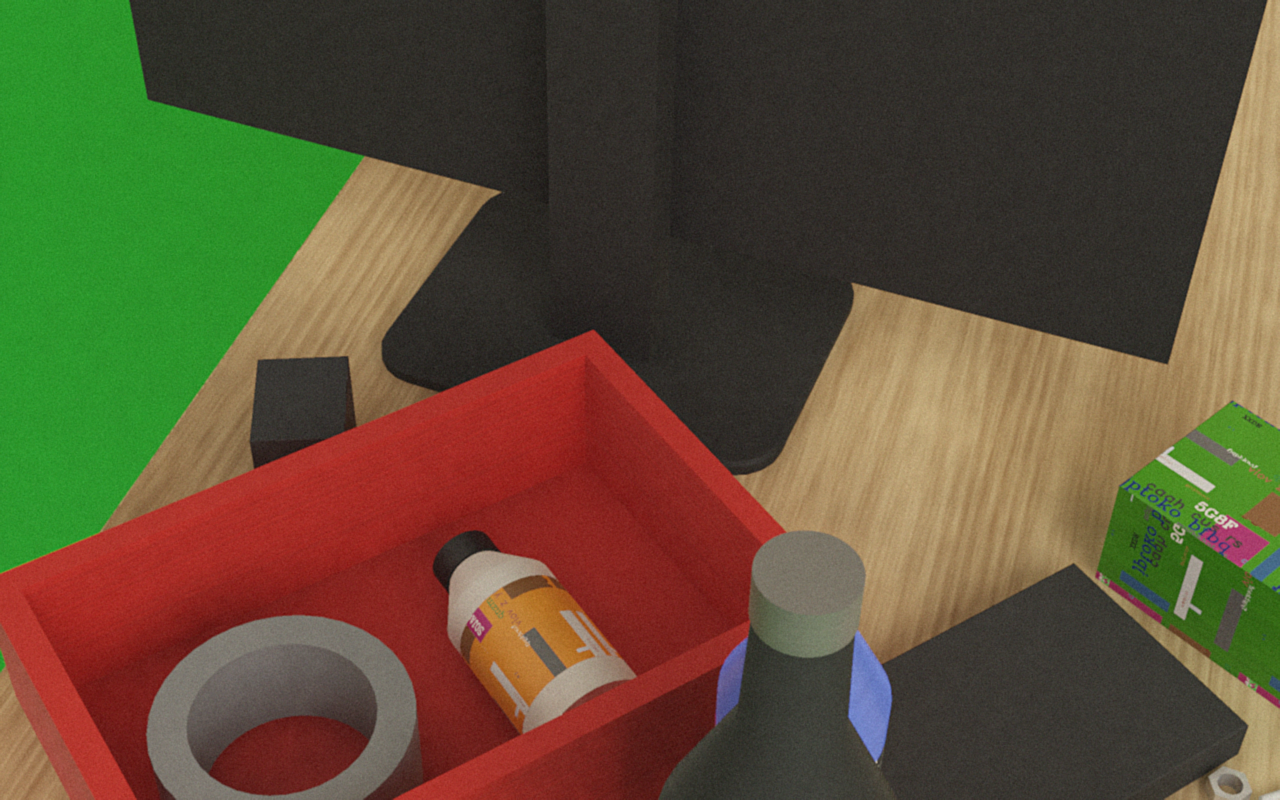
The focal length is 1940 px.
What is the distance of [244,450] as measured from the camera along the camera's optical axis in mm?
968

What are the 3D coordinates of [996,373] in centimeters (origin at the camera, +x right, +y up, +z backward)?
(18.7, 1.4, -101.9)

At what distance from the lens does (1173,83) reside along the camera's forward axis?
0.819 metres

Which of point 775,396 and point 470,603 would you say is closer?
point 470,603

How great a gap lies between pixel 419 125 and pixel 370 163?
0.156 m

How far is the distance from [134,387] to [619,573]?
1442mm

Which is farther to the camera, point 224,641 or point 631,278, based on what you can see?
point 631,278

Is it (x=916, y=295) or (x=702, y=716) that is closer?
(x=702, y=716)

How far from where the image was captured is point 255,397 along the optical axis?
0.925 metres

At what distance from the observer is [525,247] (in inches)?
42.26

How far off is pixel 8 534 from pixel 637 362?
4.128 ft

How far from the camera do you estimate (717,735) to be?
1.855 ft

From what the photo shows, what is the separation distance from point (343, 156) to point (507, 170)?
5.300 ft

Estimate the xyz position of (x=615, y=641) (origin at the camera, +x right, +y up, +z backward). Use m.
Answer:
(-0.011, -0.109, -0.878)

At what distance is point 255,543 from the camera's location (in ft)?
2.828

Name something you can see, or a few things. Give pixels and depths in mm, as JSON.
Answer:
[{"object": "monitor", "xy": [755, 156], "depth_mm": 927}]

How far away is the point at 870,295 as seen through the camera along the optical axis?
1.064 m

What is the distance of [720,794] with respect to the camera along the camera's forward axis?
55.8 cm
